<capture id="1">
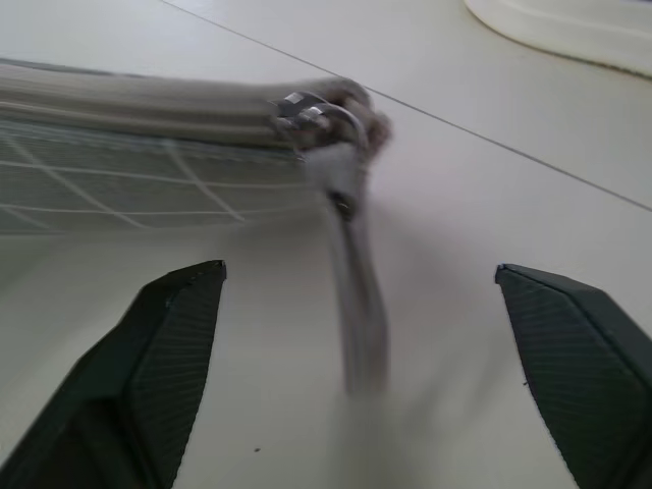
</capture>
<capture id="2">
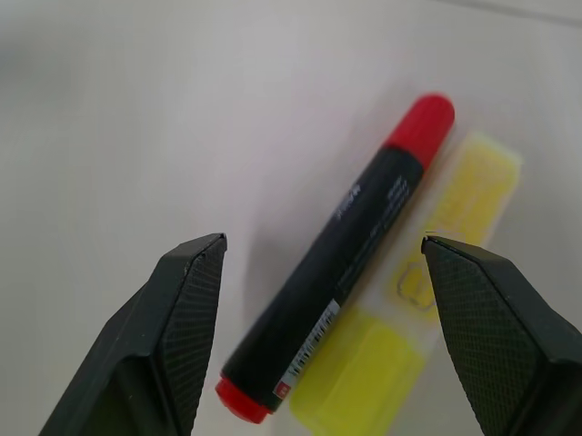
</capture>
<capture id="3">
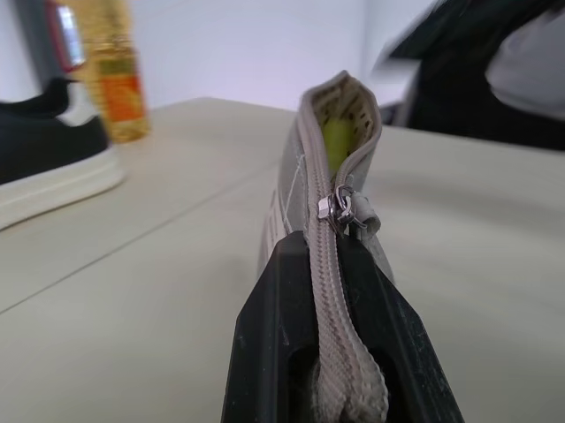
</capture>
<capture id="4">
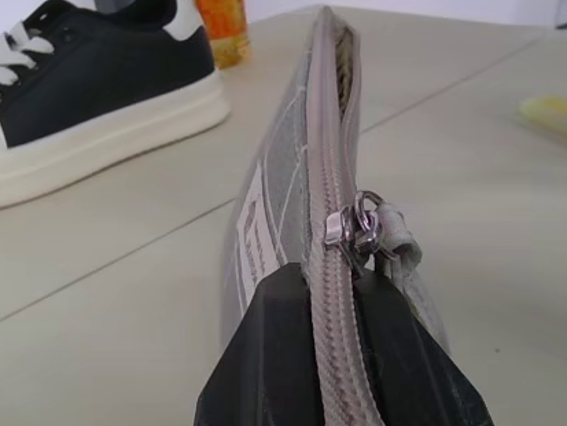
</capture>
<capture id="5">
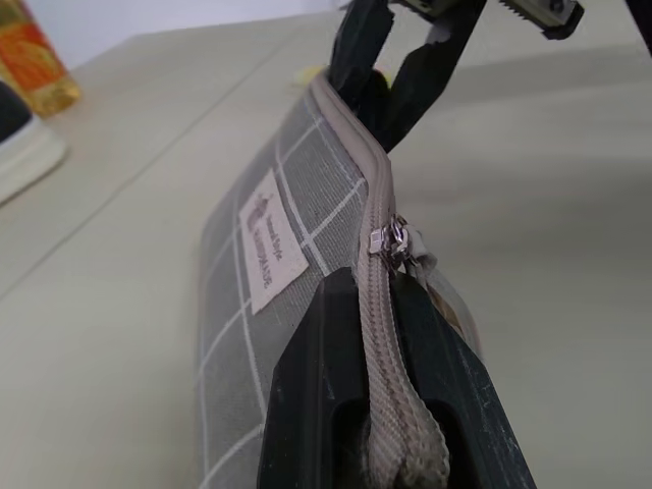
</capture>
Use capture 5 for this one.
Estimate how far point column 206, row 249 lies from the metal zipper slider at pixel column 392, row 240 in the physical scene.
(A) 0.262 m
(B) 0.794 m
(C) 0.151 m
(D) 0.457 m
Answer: (C) 0.151 m
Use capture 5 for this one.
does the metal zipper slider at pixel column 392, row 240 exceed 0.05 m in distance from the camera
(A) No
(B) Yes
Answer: (B) Yes
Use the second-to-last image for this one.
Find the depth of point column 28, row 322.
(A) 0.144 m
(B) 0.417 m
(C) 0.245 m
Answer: (C) 0.245 m
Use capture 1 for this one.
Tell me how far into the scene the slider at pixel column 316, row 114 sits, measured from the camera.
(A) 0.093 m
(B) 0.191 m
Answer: (A) 0.093 m
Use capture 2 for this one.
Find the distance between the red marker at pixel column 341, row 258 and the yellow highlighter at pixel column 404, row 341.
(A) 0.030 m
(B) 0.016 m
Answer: (A) 0.030 m
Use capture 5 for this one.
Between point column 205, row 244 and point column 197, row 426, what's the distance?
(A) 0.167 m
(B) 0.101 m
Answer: (B) 0.101 m
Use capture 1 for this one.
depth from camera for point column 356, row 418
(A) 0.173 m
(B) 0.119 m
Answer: (B) 0.119 m
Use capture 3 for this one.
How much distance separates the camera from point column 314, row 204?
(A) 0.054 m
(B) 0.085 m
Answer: (B) 0.085 m
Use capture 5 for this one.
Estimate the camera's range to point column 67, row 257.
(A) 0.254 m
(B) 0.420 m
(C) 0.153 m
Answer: (A) 0.254 m
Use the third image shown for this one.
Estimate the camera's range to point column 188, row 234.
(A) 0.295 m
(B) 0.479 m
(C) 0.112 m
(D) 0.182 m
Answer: (A) 0.295 m
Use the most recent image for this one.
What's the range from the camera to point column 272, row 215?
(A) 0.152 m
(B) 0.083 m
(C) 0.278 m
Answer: (A) 0.152 m
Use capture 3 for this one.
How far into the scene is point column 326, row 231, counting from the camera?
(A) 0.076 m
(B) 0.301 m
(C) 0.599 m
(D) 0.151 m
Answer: (A) 0.076 m
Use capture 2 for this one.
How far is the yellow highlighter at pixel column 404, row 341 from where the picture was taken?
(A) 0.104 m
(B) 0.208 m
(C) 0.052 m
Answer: (A) 0.104 m
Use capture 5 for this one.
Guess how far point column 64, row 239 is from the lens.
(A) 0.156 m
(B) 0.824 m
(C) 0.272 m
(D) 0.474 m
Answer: (C) 0.272 m
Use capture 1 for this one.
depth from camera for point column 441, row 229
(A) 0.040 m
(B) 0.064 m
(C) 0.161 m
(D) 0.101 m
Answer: (C) 0.161 m
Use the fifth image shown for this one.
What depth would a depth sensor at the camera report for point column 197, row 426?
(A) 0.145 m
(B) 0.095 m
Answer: (A) 0.145 m
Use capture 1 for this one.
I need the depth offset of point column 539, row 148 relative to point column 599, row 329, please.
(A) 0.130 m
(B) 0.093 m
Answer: (A) 0.130 m
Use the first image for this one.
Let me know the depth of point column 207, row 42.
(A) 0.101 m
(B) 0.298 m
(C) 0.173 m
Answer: (B) 0.298 m
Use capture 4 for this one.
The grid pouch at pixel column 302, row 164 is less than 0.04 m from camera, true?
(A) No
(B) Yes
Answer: (A) No
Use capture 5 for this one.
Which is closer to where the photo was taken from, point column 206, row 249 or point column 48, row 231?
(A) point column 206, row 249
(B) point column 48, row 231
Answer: (A) point column 206, row 249
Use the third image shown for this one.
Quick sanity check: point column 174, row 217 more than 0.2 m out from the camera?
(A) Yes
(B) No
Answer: (A) Yes
